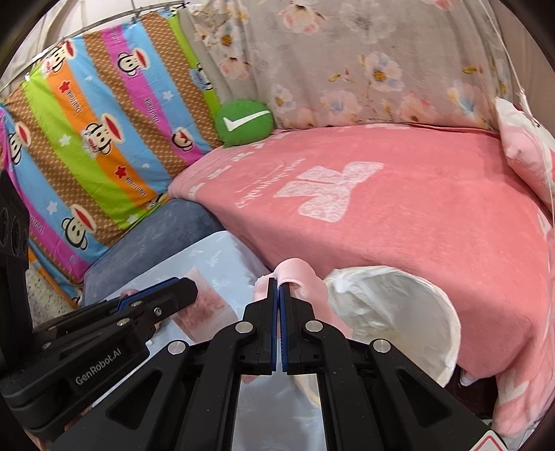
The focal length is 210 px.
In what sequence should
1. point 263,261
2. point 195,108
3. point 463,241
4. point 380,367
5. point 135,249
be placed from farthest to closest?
point 195,108 > point 135,249 > point 263,261 > point 463,241 > point 380,367

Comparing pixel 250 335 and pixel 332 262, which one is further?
pixel 332 262

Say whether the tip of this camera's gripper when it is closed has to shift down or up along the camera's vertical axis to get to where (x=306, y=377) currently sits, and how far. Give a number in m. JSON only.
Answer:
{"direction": "down", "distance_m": 0.150}

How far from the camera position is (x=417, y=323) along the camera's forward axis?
12.04 inches

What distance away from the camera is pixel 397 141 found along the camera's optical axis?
1.950 feet

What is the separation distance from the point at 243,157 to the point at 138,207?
2.030 ft

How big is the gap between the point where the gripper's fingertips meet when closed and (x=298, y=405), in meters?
0.21

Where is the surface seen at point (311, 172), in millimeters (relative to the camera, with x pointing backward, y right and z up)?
(-610, 96, 179)

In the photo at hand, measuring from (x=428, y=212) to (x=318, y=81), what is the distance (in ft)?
2.60

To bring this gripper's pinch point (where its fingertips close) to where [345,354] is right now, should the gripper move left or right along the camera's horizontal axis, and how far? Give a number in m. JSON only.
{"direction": "right", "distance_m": 0.022}

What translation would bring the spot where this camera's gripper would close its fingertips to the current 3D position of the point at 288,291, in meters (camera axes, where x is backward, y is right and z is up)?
(0.022, 0.004, 0.007)

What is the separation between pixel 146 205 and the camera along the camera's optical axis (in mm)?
1000

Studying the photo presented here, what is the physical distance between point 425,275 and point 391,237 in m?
0.09

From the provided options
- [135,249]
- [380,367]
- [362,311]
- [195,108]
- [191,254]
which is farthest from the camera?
[195,108]

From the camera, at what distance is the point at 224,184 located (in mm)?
759

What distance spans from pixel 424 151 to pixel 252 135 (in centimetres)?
93.8

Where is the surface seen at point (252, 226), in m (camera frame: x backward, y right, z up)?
(-0.573, -0.070, 0.019)

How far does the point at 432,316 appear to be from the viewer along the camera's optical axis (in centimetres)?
26.0

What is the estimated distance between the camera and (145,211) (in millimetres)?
1008

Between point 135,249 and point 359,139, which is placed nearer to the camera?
point 359,139

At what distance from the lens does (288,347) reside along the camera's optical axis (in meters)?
0.07

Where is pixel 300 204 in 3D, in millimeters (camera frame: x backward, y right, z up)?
(-487, 49, 65)

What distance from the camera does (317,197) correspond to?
490 mm

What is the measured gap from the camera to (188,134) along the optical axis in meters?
1.05

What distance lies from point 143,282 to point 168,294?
1.814 ft

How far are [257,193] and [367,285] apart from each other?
15.54 inches

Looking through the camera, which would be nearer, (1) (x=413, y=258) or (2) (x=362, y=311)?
(1) (x=413, y=258)
